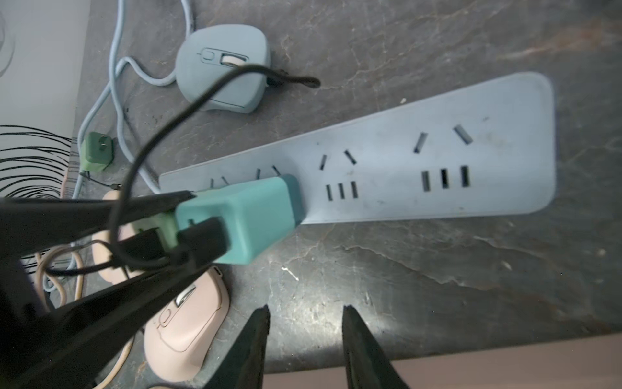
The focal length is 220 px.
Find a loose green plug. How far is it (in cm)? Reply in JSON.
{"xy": [97, 151], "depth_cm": 31.3}
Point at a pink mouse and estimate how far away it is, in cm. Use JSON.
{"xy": [188, 323], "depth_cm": 16.2}
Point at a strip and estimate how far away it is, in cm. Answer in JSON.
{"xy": [437, 151], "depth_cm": 8.2}
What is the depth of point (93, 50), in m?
0.41
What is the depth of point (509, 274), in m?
0.09
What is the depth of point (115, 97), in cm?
31.8
